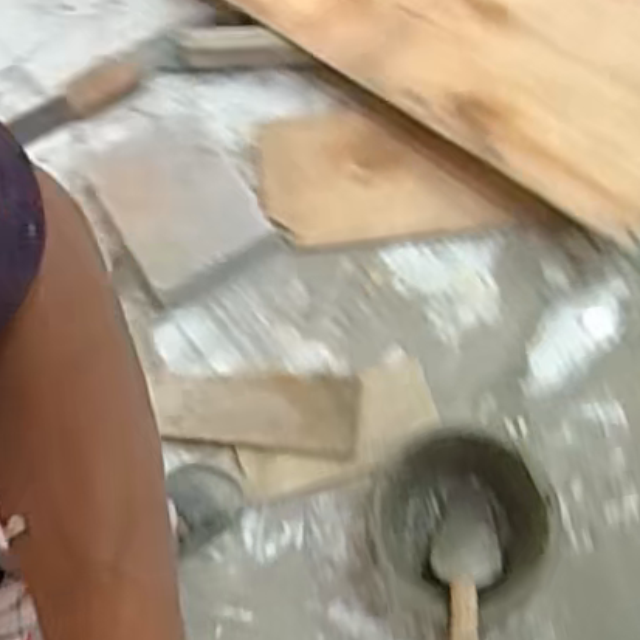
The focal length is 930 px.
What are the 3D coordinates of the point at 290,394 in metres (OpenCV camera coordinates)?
(-0.040, 0.102, 1.289)

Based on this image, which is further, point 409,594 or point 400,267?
point 400,267

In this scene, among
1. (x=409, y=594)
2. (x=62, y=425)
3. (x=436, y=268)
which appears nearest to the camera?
(x=62, y=425)

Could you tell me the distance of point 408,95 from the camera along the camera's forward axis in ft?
4.590

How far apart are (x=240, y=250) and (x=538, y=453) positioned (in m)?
0.497

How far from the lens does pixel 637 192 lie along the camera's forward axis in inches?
52.63

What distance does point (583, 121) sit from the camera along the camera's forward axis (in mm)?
1360

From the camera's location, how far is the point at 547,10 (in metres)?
1.414

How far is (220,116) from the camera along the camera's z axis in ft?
4.766

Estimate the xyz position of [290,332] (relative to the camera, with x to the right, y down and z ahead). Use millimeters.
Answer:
(-43, 18, 1363)

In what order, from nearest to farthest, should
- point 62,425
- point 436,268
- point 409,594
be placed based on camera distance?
1. point 62,425
2. point 409,594
3. point 436,268

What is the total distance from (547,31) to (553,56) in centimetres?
4.7

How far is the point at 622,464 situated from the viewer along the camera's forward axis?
125.5cm

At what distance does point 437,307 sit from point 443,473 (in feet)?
0.874

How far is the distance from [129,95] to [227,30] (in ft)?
0.602

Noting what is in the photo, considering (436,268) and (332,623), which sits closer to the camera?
(332,623)

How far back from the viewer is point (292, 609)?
123.5 centimetres

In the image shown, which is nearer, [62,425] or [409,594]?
[62,425]

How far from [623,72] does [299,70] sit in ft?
1.631

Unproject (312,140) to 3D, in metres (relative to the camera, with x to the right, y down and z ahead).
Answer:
(-0.012, -0.278, 1.428)

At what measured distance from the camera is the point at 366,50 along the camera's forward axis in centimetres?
143.1

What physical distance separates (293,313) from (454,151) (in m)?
0.345

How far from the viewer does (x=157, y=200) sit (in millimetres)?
1340
